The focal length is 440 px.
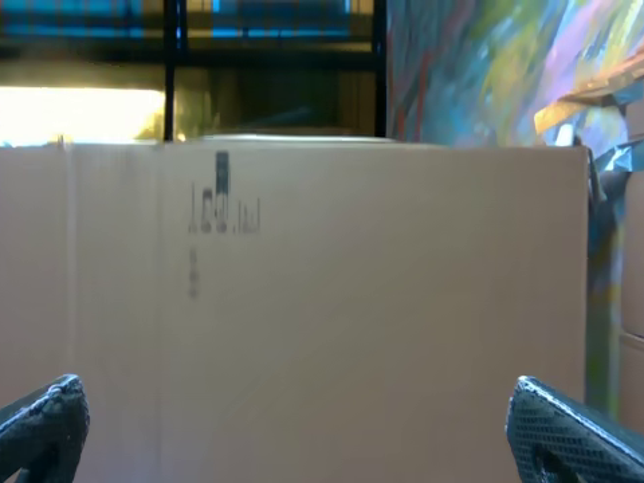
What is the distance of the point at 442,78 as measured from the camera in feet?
5.074

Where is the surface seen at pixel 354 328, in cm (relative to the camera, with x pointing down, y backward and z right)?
(13.2, -67.1, 4.9)

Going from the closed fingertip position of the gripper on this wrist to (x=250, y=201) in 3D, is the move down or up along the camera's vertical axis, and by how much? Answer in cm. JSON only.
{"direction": "up", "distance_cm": 9.5}

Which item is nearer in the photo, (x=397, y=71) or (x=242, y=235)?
(x=242, y=235)

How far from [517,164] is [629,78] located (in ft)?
0.763

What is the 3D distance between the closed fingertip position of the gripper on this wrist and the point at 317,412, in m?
0.617

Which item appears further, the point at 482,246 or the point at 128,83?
the point at 128,83

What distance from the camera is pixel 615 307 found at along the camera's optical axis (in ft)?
2.457

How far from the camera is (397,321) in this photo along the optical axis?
2.214ft

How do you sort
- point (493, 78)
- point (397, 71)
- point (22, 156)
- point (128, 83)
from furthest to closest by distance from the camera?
1. point (128, 83)
2. point (397, 71)
3. point (493, 78)
4. point (22, 156)

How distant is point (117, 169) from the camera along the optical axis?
652mm

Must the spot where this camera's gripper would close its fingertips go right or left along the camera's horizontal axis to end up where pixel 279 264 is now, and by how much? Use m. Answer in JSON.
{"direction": "left", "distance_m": 0.060}

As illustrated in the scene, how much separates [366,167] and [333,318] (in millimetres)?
238

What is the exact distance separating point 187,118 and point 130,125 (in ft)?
1.054

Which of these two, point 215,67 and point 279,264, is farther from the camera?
point 215,67

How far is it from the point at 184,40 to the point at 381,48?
3.669 feet

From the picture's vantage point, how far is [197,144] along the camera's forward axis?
0.659 m

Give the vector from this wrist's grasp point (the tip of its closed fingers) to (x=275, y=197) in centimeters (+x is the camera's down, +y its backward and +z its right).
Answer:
(-10.1, -57.0, -6.6)

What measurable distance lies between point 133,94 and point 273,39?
2.795 feet

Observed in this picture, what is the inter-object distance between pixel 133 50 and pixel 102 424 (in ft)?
7.658

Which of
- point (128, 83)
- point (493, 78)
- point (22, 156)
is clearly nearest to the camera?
point (22, 156)

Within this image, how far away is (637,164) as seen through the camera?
2.296 feet

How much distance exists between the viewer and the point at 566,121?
2.827ft

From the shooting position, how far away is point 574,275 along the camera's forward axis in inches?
27.22

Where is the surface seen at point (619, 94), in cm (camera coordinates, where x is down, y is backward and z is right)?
(-24.0, -73.3, 48.3)

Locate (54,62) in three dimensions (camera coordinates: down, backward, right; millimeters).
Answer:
(-1018, -2357, -1522)

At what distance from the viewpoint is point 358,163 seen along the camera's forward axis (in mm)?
672
